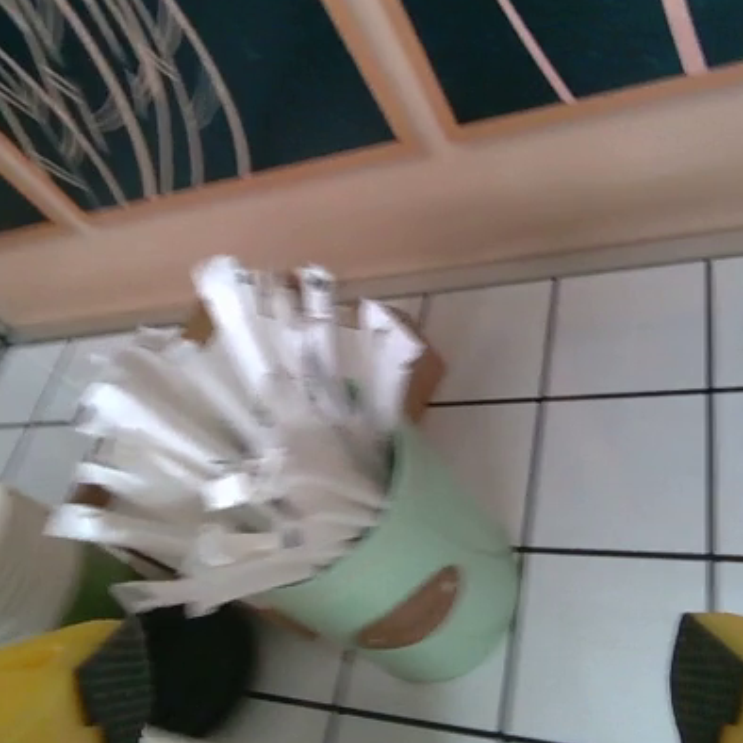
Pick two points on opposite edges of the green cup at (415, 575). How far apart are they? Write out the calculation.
Real span ≈ 8.9 cm
Edges: (355, 646), (477, 505)
Span in pixels = √((477 - 355)² + (646 - 505)²) = 186 px
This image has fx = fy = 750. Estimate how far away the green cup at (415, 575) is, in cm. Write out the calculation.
Depth = focal length × real span / span in pixels = 750 × 8.9 / 186 = 35.9 cm
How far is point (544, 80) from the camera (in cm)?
43.8
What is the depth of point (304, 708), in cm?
43.3
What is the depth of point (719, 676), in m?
0.08
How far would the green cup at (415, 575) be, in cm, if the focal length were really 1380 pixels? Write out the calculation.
Depth = focal length × real span / span in pixels = 1380 × 8.9 / 186 = 66.0 cm
